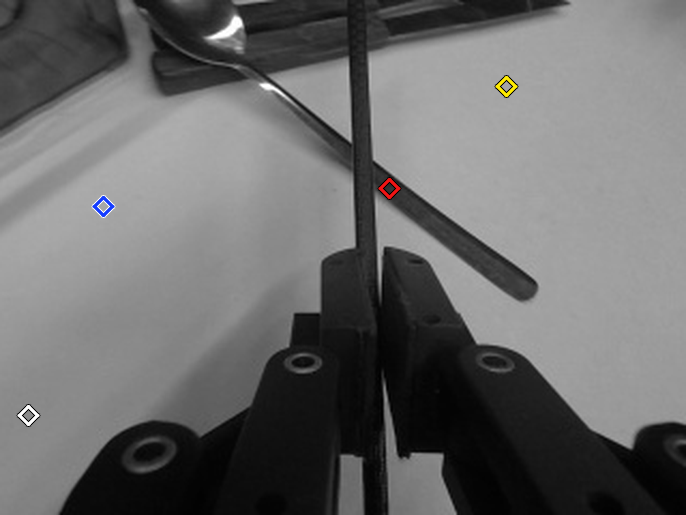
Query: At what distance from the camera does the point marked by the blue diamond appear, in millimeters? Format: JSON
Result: {"result_mm": 146}
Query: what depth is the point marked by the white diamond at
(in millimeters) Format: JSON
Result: {"result_mm": 114}
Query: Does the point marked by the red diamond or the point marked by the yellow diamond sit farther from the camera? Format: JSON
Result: {"result": "point marked by the yellow diamond"}
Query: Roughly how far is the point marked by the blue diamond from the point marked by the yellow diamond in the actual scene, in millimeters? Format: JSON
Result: {"result_mm": 170}
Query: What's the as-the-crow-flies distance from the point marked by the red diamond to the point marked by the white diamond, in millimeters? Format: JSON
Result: {"result_mm": 126}
